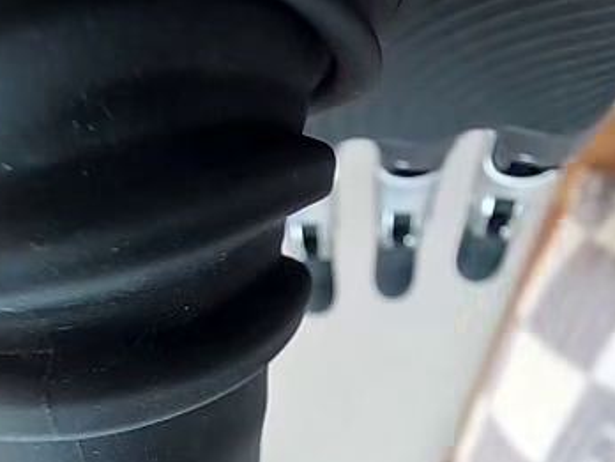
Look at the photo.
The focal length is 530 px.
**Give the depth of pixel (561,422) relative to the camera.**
588 millimeters

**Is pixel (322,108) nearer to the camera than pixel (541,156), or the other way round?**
Pixel (322,108)

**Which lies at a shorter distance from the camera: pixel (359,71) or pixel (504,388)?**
Pixel (359,71)

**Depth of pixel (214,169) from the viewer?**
54 millimeters

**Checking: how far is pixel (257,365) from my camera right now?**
65 millimeters

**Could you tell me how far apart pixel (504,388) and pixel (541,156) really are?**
646 millimeters

